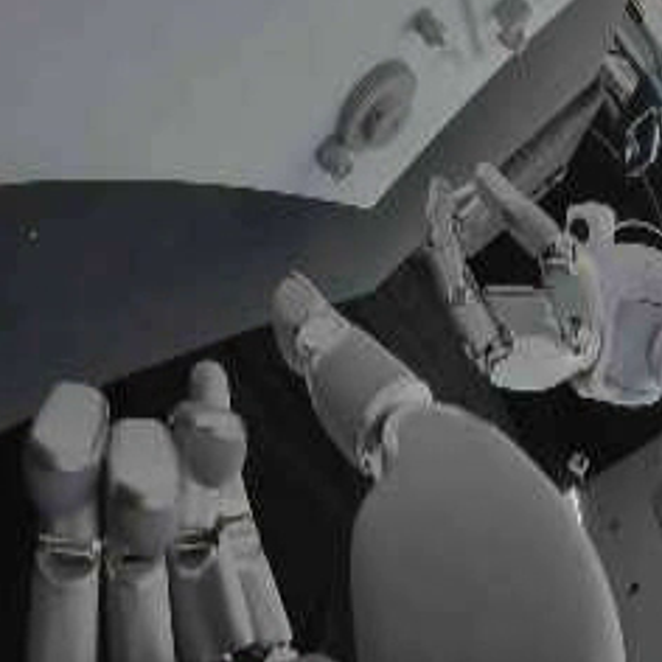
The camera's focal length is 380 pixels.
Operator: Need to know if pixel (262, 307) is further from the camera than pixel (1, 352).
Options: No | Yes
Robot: Yes
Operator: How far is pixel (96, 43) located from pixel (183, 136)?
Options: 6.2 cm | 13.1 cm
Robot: 6.2 cm
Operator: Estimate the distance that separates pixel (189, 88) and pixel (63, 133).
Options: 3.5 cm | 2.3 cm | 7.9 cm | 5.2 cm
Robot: 5.2 cm
